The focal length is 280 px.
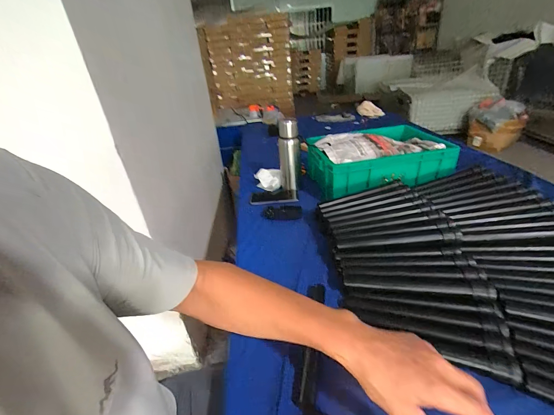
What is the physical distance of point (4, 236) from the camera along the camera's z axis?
7.01 inches

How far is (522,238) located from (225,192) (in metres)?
1.258

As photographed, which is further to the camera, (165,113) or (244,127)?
(244,127)

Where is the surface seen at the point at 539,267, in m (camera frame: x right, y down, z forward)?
(0.482, 0.110, 0.511)

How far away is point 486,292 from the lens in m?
0.468

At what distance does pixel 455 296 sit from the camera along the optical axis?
484 millimetres

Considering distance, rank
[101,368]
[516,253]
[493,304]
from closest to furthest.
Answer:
[101,368]
[493,304]
[516,253]

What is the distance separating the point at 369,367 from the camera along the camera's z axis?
291 mm

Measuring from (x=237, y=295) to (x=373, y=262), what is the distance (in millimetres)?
316

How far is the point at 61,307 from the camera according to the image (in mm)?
206

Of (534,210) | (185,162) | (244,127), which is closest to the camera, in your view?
(534,210)

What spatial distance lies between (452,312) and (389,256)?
140mm

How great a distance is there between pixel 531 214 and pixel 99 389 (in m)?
0.801

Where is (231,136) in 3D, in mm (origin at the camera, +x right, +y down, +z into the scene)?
(-270, -424, 1648)

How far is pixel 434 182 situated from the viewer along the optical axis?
77.1cm

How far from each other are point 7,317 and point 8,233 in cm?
5.4

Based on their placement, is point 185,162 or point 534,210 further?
point 185,162

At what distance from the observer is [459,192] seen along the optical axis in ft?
2.354

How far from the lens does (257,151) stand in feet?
4.734

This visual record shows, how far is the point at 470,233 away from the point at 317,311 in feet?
1.455

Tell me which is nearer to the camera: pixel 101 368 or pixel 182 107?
pixel 101 368

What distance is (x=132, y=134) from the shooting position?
1.228 meters

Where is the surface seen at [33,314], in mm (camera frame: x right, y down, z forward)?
(-167, 74, 191)
